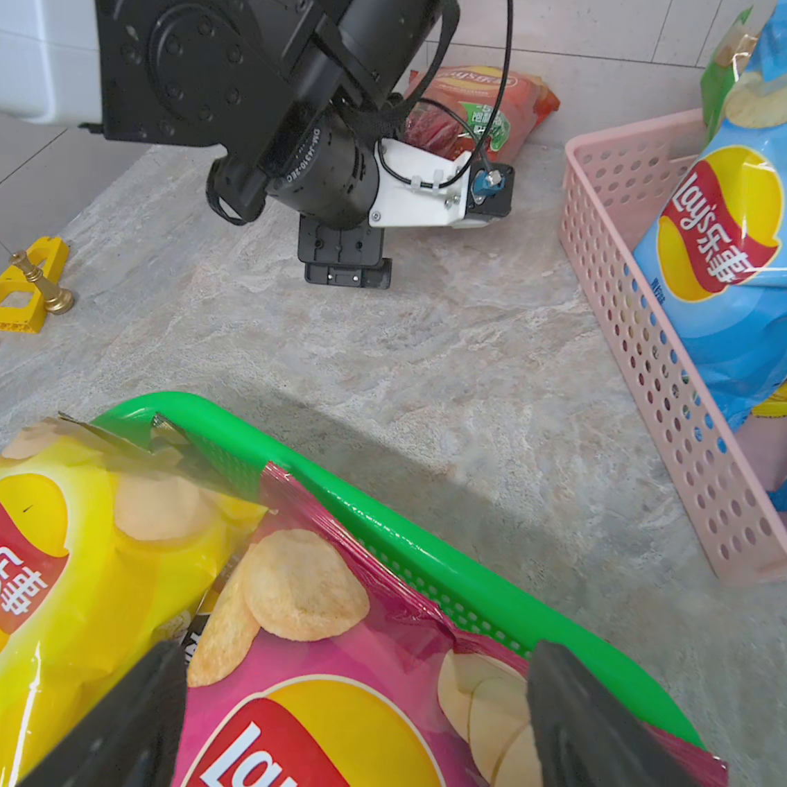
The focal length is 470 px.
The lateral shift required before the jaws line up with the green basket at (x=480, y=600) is 0.057 m right.
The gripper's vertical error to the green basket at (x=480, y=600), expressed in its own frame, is 0.091 m down.
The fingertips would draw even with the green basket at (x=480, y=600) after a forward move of 0.095 m.
